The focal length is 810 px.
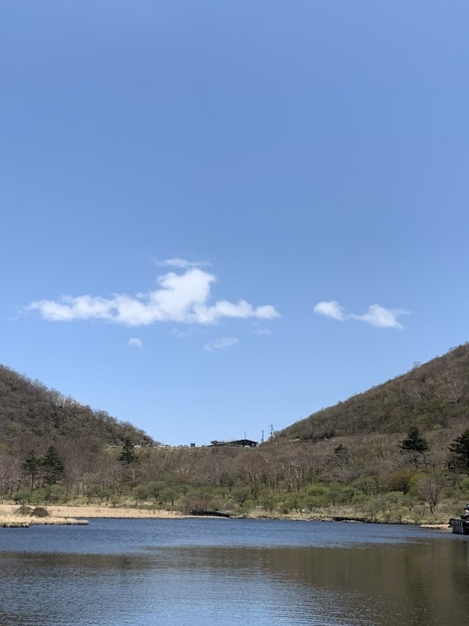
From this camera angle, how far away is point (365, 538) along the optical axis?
79.4 m

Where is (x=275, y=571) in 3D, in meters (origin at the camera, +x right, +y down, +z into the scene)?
(2.14, 14.39, 45.45)

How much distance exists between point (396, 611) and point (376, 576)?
13319 millimetres

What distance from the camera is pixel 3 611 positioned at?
26.8 m

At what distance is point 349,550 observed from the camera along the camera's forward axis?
63497mm

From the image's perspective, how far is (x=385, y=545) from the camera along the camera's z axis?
69.2 metres

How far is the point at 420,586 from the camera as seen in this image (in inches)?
1521

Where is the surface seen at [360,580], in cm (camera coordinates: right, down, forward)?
(609, 1327, 4100)

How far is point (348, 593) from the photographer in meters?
35.5

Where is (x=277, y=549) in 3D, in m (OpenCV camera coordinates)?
(3.19, 18.73, 64.70)

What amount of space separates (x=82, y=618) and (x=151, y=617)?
245 centimetres

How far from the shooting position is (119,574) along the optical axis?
4168 cm

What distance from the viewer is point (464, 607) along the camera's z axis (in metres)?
31.4

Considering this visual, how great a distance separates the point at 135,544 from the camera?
6715 centimetres
